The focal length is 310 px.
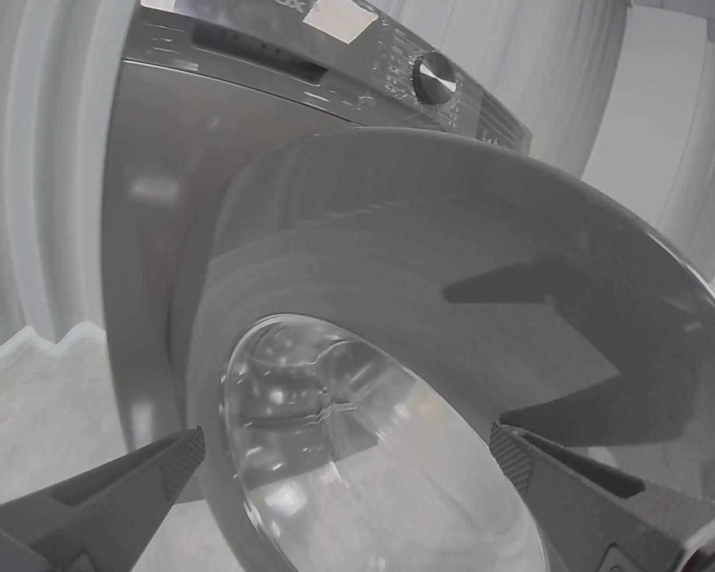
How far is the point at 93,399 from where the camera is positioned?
56.9 centimetres

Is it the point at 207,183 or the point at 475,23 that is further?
the point at 475,23

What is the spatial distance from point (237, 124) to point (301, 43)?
0.290 ft

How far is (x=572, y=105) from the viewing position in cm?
147.6

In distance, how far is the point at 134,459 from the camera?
0.211ft

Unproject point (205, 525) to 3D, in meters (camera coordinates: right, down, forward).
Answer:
(-0.290, 0.475, 0.461)

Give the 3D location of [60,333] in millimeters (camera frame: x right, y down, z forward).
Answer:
(-826, 141, 620)

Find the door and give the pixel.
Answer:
[483, 323]

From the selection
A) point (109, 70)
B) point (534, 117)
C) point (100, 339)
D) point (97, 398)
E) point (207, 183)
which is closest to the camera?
point (207, 183)

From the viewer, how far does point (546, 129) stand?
1.432 m

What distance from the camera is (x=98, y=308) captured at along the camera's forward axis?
2.257 ft

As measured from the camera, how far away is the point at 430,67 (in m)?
0.281

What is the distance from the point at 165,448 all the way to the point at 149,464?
0.44 inches

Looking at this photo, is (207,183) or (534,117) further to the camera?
(534,117)

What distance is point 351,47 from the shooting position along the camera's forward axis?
235 millimetres

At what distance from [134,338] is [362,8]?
0.403m

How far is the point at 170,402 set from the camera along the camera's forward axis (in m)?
0.334

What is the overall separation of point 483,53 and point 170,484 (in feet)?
4.546
